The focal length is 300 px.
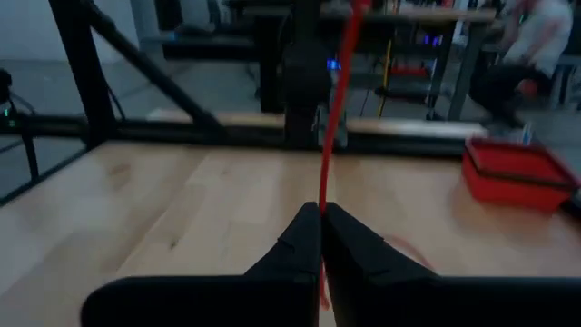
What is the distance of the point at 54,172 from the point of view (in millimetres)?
434

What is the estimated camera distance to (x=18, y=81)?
3426 millimetres

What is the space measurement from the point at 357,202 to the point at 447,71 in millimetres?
2895

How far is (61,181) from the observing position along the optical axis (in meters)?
0.415

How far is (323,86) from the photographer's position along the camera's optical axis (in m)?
0.442

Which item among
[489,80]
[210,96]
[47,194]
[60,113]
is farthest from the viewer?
[210,96]

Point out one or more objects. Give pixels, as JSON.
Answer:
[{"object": "single red strand", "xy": [323, 187]}]

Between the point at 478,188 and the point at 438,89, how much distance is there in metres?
2.528

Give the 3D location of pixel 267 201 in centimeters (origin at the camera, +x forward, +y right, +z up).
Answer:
(38.3, -3.4, -4.7)

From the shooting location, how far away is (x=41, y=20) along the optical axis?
3928 mm

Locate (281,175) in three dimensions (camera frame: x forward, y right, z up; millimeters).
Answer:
(438, -17, -16)

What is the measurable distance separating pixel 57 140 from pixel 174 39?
0.449 meters

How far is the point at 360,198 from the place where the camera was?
1.284ft

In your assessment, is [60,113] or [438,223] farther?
[60,113]

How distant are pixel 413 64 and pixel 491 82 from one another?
985 mm

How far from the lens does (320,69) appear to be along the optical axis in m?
0.431

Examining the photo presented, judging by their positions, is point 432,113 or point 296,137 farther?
point 432,113

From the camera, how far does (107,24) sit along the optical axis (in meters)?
0.451
